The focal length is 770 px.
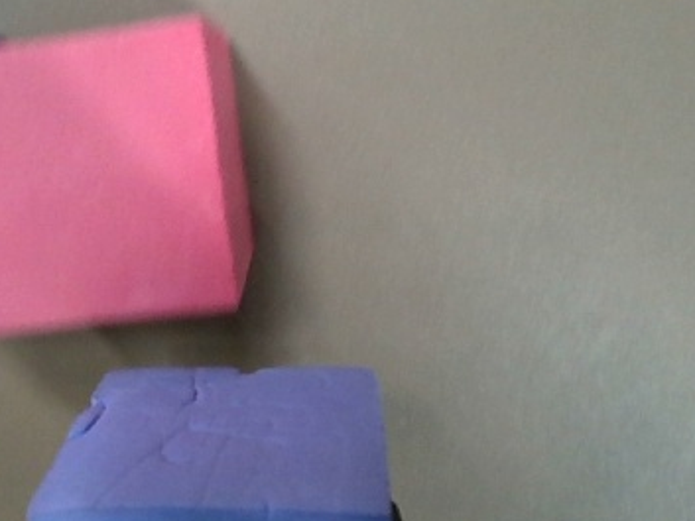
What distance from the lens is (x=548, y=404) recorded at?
0.236 m

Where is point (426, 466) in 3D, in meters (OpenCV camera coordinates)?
(0.024, 0.064, 0.239)

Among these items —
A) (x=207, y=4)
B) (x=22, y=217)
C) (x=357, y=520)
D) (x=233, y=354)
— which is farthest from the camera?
(x=233, y=354)

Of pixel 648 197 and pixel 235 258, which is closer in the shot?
pixel 235 258

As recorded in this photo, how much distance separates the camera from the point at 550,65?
0.214 metres

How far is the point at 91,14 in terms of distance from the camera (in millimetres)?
204

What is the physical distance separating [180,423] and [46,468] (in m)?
0.119

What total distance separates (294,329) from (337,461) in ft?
0.324

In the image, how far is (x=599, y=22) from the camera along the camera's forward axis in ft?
0.696

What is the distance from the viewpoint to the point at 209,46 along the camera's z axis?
162 mm

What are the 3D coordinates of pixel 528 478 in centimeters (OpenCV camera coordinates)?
(5.6, 6.8, 24.1)

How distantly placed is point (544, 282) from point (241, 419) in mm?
118

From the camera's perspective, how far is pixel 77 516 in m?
0.118

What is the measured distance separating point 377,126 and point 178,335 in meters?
0.084

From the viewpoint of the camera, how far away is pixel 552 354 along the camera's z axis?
0.232 metres

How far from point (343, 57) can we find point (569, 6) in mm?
62

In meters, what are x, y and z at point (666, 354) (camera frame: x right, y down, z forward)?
(0.094, 0.028, 0.234)

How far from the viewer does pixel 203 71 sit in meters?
0.152

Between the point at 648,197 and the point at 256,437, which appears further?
the point at 648,197

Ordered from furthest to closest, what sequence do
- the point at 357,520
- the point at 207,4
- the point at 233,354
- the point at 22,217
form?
the point at 233,354 → the point at 207,4 → the point at 22,217 → the point at 357,520

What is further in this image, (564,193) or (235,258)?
(564,193)

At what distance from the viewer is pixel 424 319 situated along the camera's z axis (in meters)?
0.228

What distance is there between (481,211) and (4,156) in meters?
0.129
